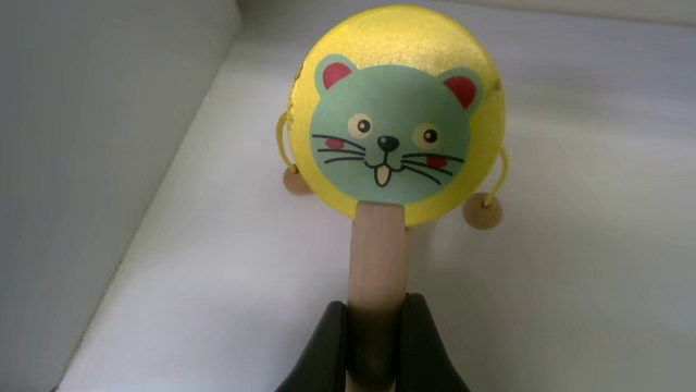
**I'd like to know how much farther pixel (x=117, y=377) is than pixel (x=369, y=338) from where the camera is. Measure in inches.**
1.5in

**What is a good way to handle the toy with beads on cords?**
Grip its handle, avoiding the cords.

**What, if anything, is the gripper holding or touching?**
It is holding the wooden handle of a toy rattle drum.

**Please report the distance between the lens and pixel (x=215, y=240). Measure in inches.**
5.4in

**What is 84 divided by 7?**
84 divided by 7 is 12.

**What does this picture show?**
A yellow toy rattle drum with a cartoon animal face and a wooden handle is held by a black gripper above a pale surface.

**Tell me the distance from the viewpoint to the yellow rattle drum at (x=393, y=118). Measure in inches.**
3.1in

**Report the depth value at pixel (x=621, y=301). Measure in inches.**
4.8in

